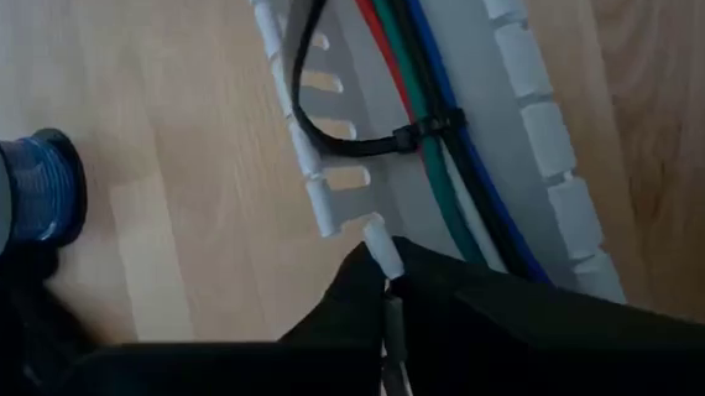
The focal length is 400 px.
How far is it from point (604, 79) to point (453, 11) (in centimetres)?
4.2

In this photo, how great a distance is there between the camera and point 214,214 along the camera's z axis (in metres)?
0.165

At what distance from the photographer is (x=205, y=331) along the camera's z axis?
0.573 feet

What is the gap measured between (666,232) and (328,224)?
0.084 metres

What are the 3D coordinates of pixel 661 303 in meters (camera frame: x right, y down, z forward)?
(0.077, 0.026, 0.099)

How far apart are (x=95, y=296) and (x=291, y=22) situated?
18.3 cm

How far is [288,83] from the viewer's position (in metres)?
0.115

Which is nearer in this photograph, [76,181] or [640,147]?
[640,147]

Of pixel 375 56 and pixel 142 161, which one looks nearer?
pixel 375 56

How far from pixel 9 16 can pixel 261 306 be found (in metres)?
0.221

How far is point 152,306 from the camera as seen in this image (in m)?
0.190

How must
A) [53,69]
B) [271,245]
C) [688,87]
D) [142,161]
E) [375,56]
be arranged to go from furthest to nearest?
[53,69] > [142,161] > [271,245] > [375,56] > [688,87]

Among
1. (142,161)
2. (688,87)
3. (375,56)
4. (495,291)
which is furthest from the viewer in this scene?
(142,161)

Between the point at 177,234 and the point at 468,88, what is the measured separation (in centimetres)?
13.7

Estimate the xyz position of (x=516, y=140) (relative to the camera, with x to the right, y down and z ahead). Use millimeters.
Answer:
(42, -15, 102)

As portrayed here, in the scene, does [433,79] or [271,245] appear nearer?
[433,79]

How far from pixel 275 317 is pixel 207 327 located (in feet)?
0.129

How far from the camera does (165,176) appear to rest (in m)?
0.176

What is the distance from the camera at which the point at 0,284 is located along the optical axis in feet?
0.762

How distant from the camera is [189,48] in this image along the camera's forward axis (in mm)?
161

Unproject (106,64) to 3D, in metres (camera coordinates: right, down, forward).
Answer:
(-0.116, -0.063, 0.186)

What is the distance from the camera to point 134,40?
0.175m

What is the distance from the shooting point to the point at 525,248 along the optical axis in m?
0.103
